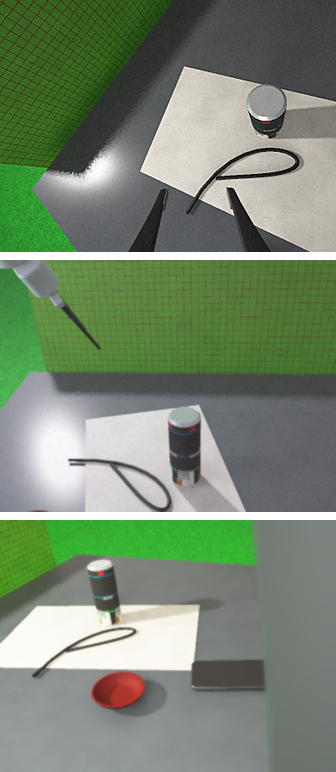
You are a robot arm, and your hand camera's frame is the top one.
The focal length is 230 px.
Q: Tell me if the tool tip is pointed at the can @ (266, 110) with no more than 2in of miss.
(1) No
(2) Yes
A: (1)
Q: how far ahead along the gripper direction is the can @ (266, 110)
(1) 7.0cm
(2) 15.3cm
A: (2)
